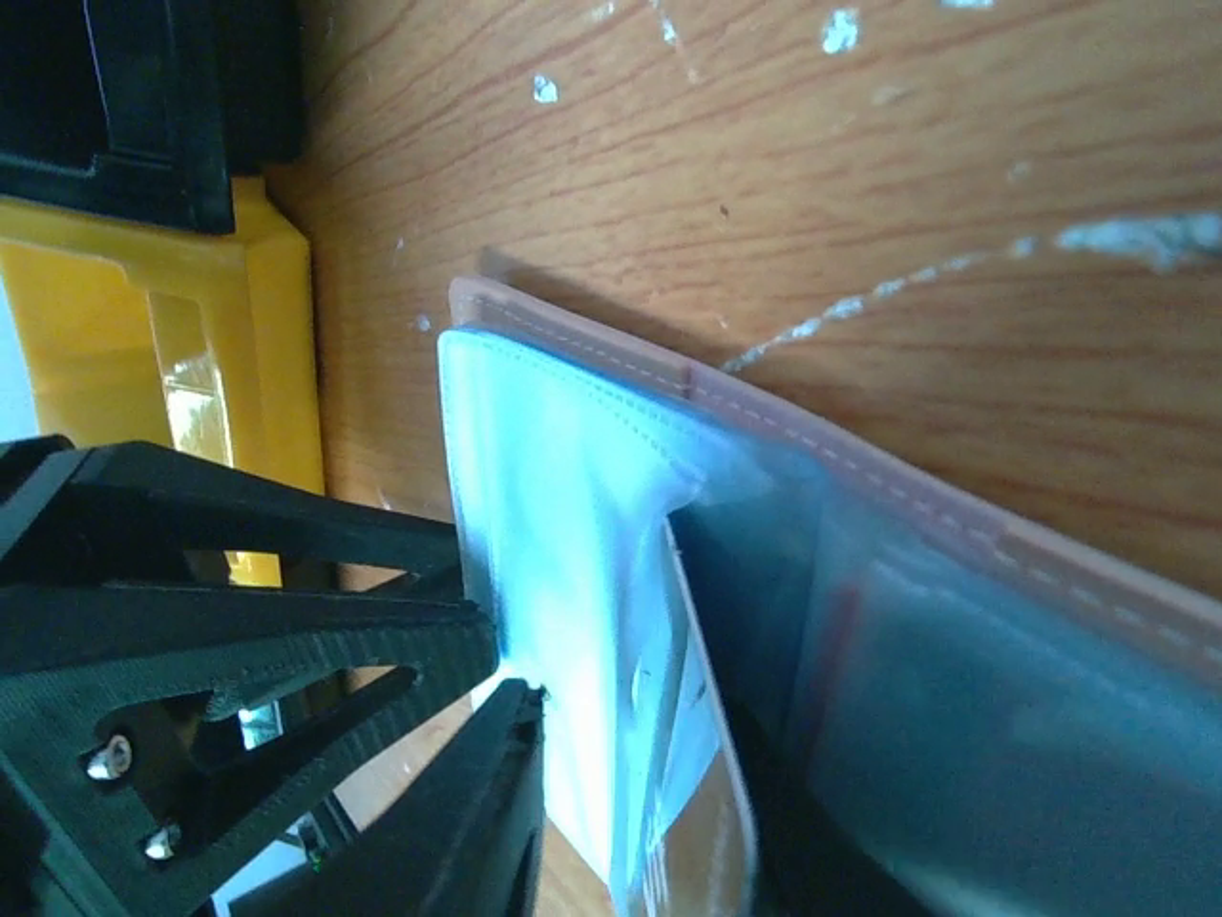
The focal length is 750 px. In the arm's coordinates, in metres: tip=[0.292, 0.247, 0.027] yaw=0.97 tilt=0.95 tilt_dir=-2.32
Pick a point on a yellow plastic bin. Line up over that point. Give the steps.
Yellow plastic bin: pixel (163, 335)
Where the gripper would land: (679, 681)
Error right in the picture ≈ -0.160 m
Error up in the picture ≈ 0.028 m
Picture right, in the arm's axes = (cos(yaw), sin(yaw)) = (cos(0.97), sin(0.97)) = (0.565, 0.825)
Picture up, in the arm's axes = (-sin(yaw), cos(yaw)) = (-0.825, 0.565)
Move = error right * picture right + error up * picture up = -0.160 * (0.565, 0.825) + 0.028 * (-0.825, 0.565) = (-0.113, -0.116) m
Target = tip + move = (0.292, 0.247) + (-0.113, -0.116) = (0.179, 0.131) m
Length of the move = sqrt((-0.113)^2 + (-0.116)^2) = 0.162 m
Lined up already (within 0.02 m)? 0.162 >= 0.02, so no
